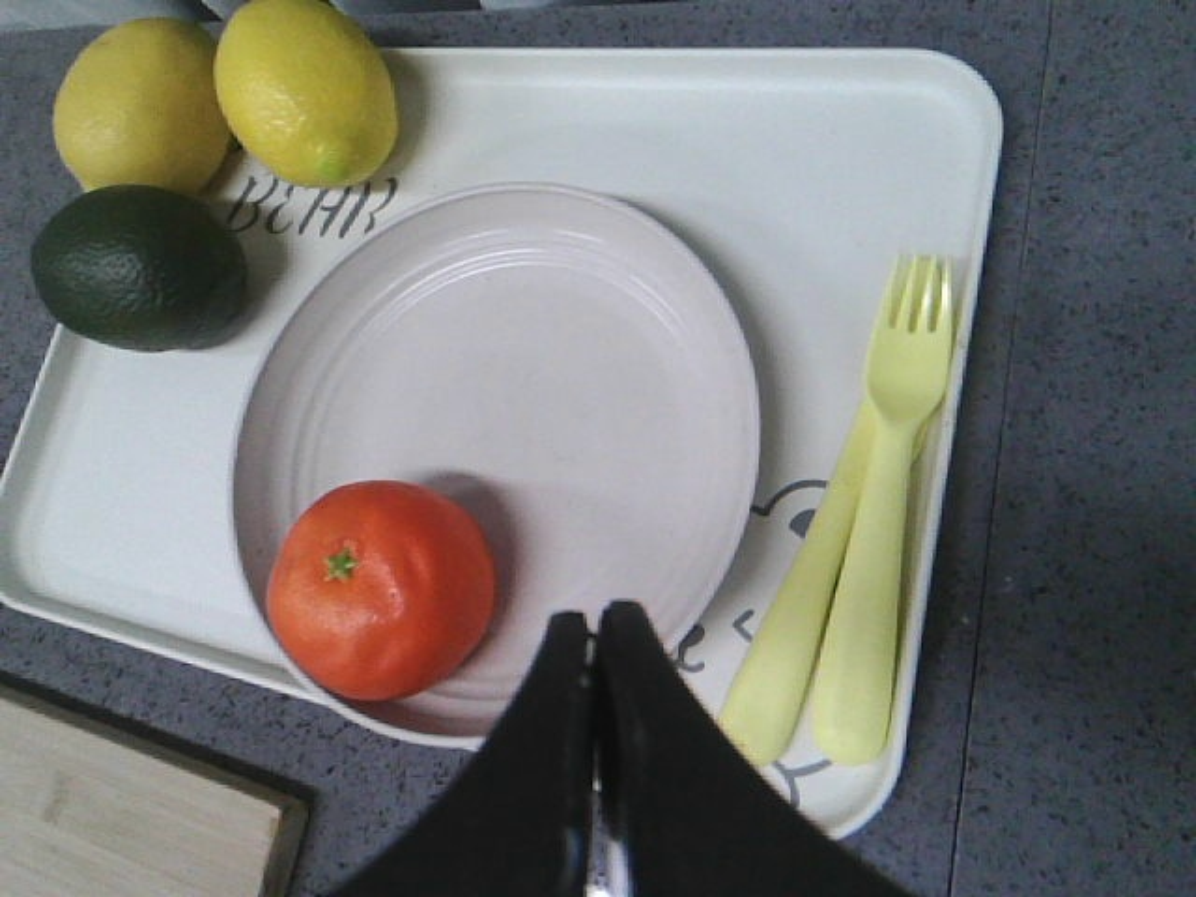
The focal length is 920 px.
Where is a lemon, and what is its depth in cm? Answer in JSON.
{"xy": [305, 88], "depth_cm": 34.3}
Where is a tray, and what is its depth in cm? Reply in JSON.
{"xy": [804, 167], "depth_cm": 33.6}
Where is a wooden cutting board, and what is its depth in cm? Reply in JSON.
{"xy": [114, 813], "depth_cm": 33.4}
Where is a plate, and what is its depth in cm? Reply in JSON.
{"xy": [526, 354], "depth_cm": 35.2}
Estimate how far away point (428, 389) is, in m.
0.36
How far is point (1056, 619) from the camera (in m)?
0.27
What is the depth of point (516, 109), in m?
0.38
